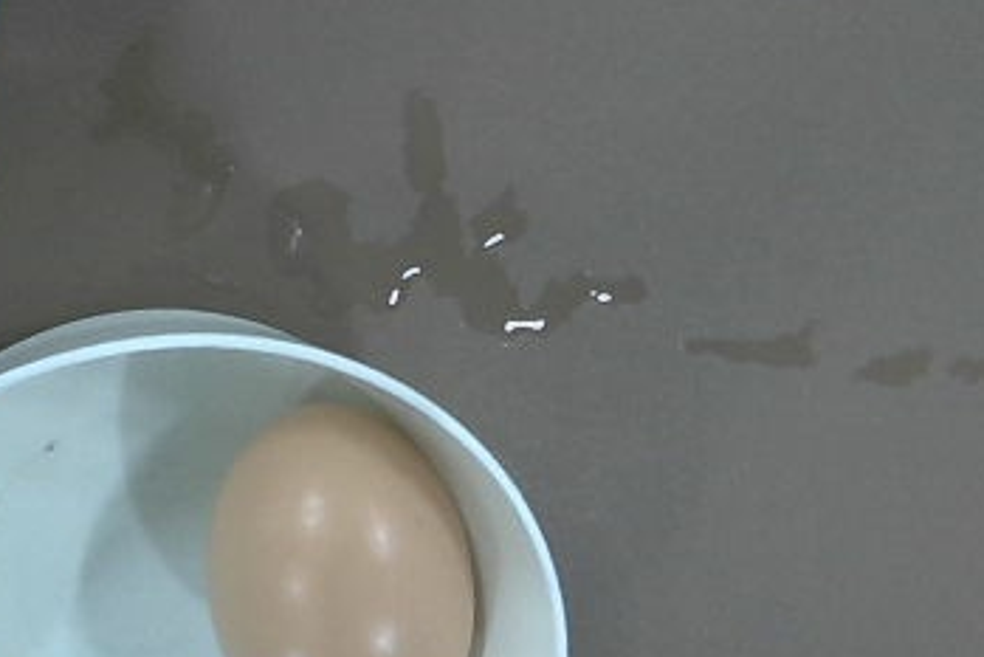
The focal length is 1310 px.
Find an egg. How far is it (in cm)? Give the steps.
Position in the image: (370, 641)
Edge pixels: (210, 579), (475, 579)
Apparent size = 475 - 210 = 265 px
Actual size: about 4.4 cm
Depth = focal length * actual size / apparent size = 1310 * 4.4 / 265 = 21.8 cm
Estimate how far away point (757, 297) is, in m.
0.251
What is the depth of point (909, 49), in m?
0.245
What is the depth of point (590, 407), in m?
0.249
